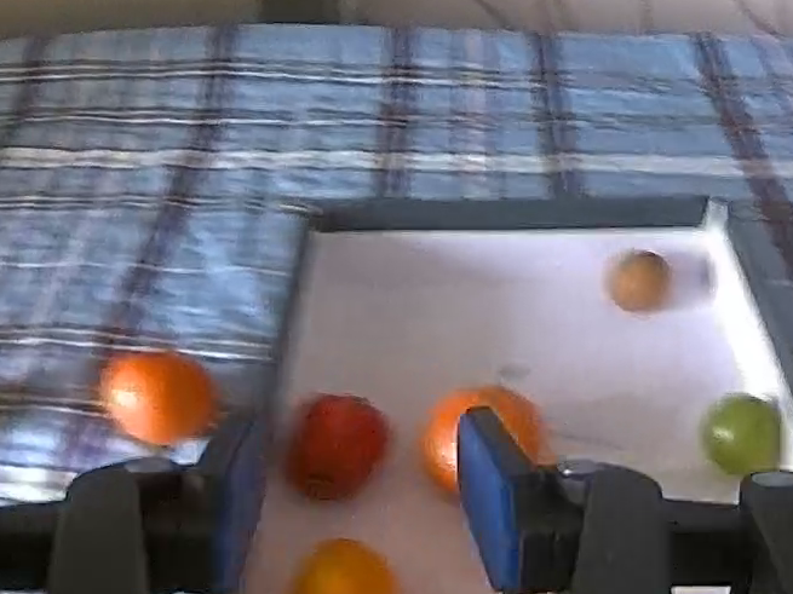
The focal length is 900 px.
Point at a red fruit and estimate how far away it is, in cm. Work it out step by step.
Location: (340, 439)
Opposite edges: (311, 496), (360, 398)
Apparent span = √((360 - 311)² + (496 - 398)²) = 110 px
Real span ≈ 3.6 cm
Depth = focal length · real span / apparent span = 900 · 3.6 / 110 = 29.5 cm
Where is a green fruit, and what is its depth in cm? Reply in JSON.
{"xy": [737, 428], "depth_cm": 26.9}
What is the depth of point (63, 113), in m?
0.52
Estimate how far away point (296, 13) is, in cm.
64.1
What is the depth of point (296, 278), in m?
0.34
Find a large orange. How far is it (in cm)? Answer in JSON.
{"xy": [159, 396], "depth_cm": 30.2}
